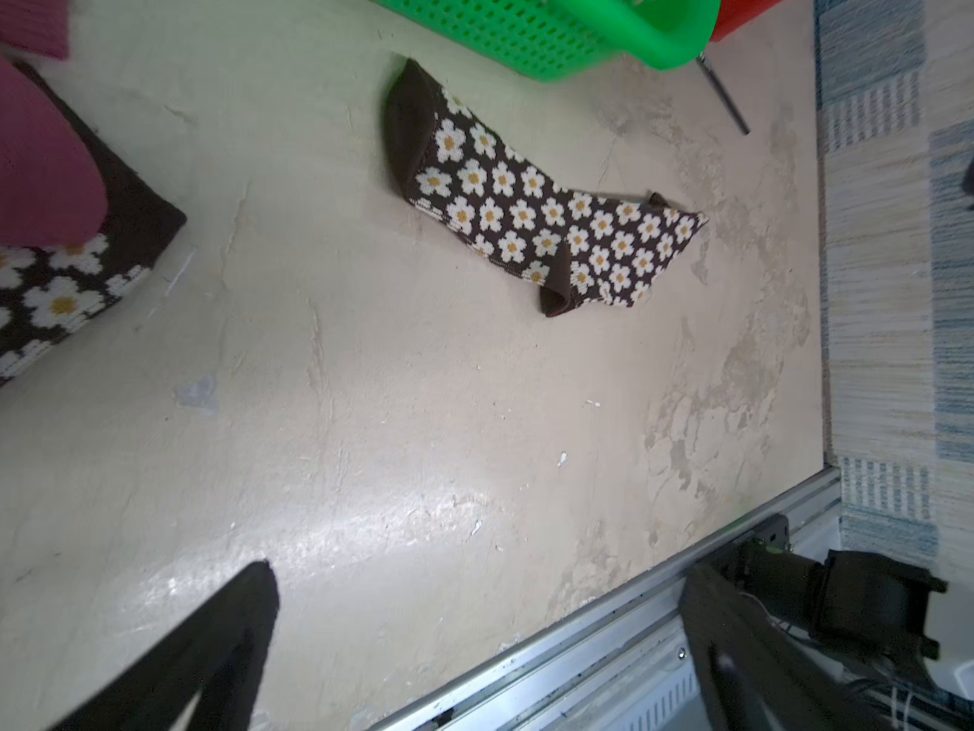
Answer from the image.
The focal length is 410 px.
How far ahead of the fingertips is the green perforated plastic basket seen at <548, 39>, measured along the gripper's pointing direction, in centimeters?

Approximately 21.6 cm.

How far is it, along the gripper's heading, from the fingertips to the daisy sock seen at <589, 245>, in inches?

9.7 in in the pointing direction.

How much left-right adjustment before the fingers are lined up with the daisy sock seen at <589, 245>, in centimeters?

Should be 7.4 cm right.

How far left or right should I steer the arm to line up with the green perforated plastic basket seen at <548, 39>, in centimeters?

Around 3.2 cm right.

